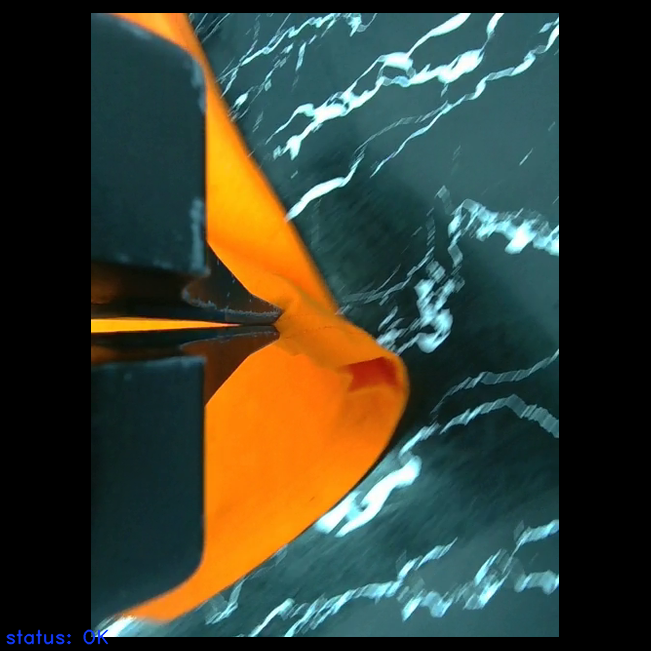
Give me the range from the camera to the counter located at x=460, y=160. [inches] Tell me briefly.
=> 7.2in from the camera.
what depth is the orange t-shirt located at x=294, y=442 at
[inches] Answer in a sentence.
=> Its depth is about 7.1in.
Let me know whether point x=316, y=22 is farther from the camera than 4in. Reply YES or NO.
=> YES.
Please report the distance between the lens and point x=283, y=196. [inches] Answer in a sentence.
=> It's roughly 8.4in from the lens.
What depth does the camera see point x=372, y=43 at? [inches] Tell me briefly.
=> About 8.4in from the camera.
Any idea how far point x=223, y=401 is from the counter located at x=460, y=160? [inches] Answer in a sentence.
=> That's roughly 6.5in.
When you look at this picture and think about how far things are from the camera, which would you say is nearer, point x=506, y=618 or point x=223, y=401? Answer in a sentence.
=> The nearer one is point x=506, y=618.
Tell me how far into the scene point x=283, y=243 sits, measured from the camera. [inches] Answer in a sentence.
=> That's 8.1in.
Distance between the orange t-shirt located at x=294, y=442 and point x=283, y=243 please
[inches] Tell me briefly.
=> Approximately 4.0in.
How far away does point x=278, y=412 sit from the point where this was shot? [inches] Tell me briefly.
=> Close to 7.2in.
